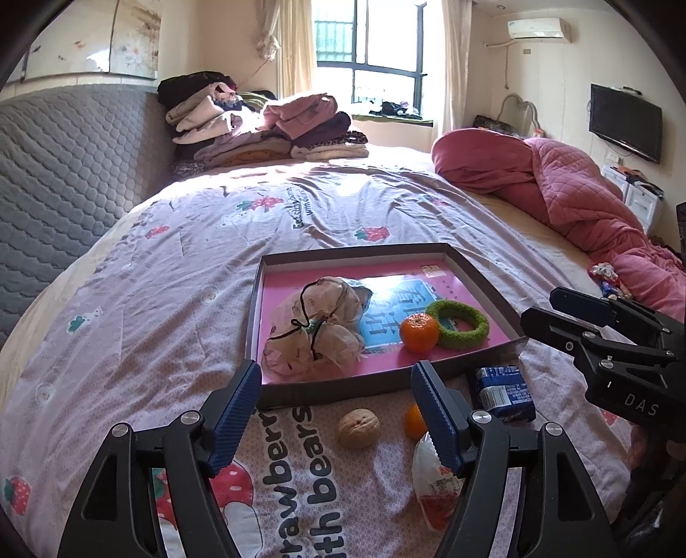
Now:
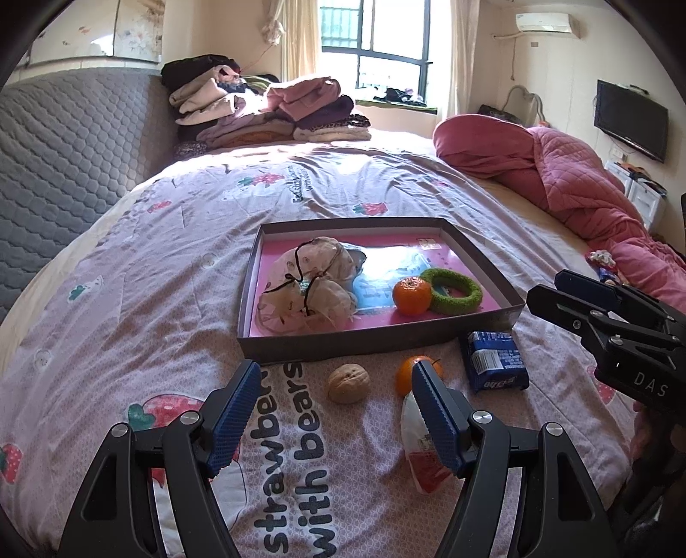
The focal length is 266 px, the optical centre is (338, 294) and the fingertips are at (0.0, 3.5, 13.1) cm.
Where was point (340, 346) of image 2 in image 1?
[349, 389]
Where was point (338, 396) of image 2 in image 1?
[349, 442]
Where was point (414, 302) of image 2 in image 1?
[422, 340]
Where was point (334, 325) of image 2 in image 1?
[343, 370]
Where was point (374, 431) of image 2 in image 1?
[385, 473]
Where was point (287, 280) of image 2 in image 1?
[293, 327]
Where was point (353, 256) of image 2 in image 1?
[359, 294]
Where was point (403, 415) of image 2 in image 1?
[415, 462]
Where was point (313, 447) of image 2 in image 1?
[326, 491]
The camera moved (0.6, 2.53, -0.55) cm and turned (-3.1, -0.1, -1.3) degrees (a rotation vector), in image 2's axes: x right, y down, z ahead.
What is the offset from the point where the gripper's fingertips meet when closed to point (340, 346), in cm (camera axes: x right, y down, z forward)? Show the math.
Same point in image 1: (349, 389)
Lens distortion: too large to triangulate
Depth ≈ 22.6 cm
Right of the camera = (x - centre x) × depth / focal length = (340 - 338) × 22.6 / 266 = 0.2 cm
Down from the camera = (y - centre y) × depth / focal length = (346 - 294) × 22.6 / 266 = 4.4 cm
From the fingertips = (right, down, depth) - fingertips = (0.2, 4.4, 22.6) - (0.0, 3.5, 13.1) = (0.2, 0.9, 9.5) cm
If I closed now, would that point be between the fingertips? no
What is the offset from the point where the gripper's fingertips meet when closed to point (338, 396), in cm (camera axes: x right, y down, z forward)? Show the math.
Same point in image 1: (349, 442)
Lens distortion: too large to triangulate
Depth ≈ 18.7 cm
Right of the camera ≈ -0.1 cm
Down from the camera ≈ 7.6 cm
From the fingertips = (right, down, depth) - fingertips = (-0.1, 7.6, 18.7) - (0.0, 3.5, 13.1) = (-0.1, 4.1, 5.6) cm
If I closed now, would that point be between the fingertips? no
